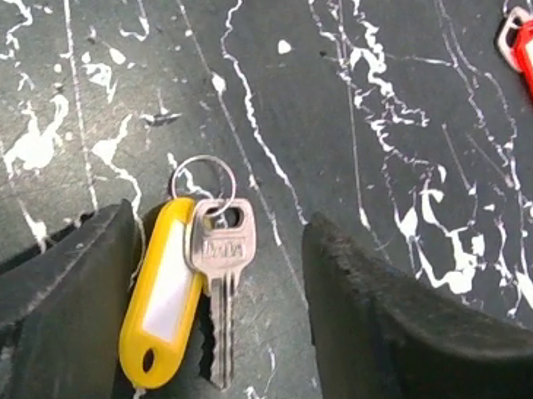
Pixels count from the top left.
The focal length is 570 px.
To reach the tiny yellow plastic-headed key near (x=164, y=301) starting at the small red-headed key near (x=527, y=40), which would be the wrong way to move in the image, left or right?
right
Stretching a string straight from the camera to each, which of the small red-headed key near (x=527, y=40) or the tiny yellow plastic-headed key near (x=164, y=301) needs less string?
the tiny yellow plastic-headed key
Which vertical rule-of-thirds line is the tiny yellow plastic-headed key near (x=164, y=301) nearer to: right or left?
left
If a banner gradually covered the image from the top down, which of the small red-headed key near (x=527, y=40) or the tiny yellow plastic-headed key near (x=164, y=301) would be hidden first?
the small red-headed key
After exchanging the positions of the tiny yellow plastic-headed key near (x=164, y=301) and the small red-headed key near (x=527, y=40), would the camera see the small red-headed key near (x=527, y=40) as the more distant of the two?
no
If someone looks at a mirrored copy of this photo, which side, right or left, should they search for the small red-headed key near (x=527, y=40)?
left
